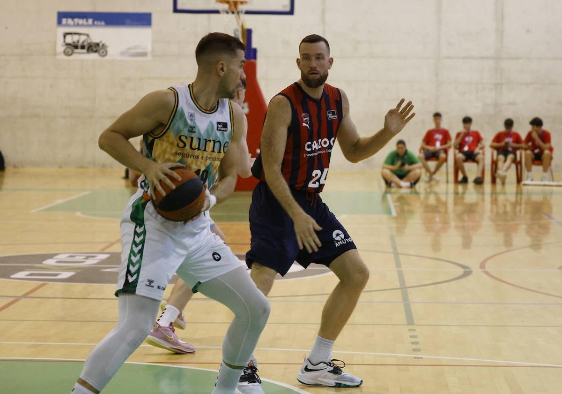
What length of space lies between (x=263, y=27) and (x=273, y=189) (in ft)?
60.8

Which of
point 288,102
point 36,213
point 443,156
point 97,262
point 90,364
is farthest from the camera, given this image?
point 443,156

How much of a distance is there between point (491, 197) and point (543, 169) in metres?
3.60

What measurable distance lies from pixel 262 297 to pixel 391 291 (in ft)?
11.5

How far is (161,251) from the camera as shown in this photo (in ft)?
11.2

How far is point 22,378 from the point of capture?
4391 mm

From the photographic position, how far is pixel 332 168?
22.8m

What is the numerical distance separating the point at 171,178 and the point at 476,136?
16.3 meters

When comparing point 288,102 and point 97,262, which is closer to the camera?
point 288,102

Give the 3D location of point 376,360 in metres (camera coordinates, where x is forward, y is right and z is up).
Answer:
(4.83, 0.60, -1.02)

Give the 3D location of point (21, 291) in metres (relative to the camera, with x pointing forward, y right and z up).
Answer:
(6.77, -2.26, -0.83)

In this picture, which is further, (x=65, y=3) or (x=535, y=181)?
(x=65, y=3)

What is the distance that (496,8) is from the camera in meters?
21.8

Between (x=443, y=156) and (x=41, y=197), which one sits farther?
(x=443, y=156)

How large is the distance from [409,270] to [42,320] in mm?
3750

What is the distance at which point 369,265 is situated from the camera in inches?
324

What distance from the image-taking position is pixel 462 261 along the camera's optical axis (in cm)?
839

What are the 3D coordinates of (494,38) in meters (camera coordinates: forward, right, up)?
(21.88, 6.01, 4.47)

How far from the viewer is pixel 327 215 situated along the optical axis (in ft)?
14.8

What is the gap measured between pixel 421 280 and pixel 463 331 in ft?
6.39

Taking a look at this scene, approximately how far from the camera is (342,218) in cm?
1220

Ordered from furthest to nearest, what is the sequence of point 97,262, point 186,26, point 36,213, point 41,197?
point 186,26
point 41,197
point 36,213
point 97,262

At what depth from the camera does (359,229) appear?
11000 millimetres
